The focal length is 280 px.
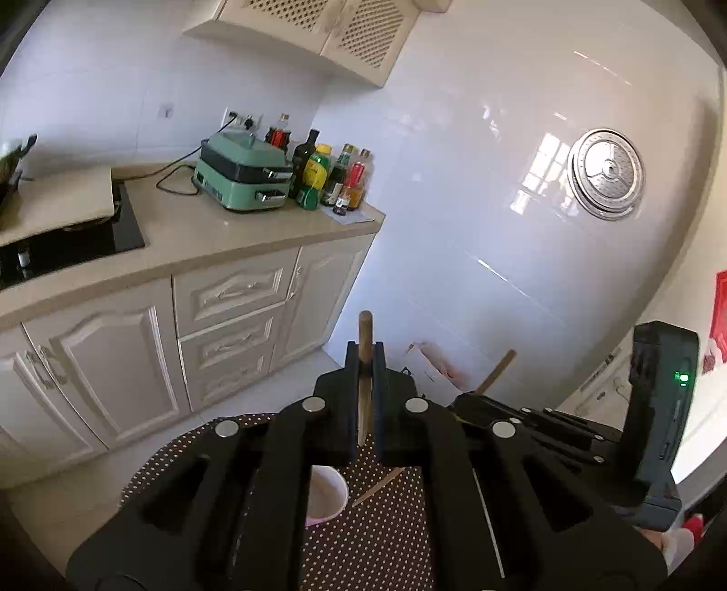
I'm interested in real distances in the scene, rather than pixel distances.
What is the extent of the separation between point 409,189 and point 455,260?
317 millimetres

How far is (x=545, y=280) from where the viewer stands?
803 millimetres

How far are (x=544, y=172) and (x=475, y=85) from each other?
39.0 cm

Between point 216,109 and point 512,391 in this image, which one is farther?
point 512,391

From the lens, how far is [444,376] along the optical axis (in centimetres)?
91.9

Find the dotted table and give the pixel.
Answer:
[373, 546]

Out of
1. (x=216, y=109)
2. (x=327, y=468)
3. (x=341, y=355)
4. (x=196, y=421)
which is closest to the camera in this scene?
(x=327, y=468)

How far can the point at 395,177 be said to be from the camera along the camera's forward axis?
3.387ft

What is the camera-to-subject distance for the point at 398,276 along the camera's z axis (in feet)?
3.699

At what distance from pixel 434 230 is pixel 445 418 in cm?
98.2

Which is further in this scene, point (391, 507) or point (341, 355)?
point (341, 355)

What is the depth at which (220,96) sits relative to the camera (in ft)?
2.523

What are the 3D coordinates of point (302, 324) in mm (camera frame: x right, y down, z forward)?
(-261, 178, 1135)

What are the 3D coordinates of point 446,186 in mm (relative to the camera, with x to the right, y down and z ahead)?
(288, -340, 930)

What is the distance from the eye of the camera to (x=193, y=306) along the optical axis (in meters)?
0.607

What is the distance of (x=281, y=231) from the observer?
0.768 meters

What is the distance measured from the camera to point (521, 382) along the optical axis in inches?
35.90

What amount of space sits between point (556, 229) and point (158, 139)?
4.548 ft
